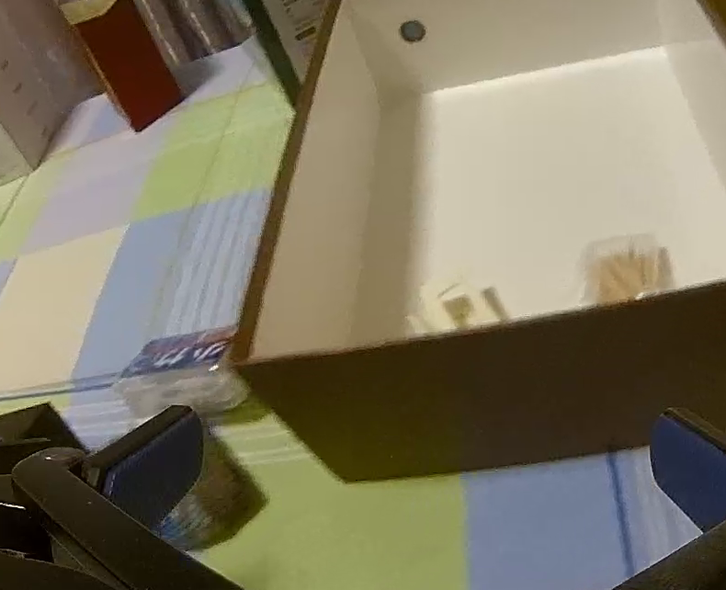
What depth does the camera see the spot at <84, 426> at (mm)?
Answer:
around 449 millimetres
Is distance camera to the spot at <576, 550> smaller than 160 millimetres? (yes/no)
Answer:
no
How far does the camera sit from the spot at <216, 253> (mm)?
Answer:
around 518 millimetres
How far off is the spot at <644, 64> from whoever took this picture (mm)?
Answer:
around 481 millimetres
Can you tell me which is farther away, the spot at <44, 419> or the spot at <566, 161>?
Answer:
the spot at <566, 161>
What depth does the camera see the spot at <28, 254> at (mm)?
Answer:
around 626 millimetres
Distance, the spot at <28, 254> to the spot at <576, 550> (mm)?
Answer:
around 567 millimetres
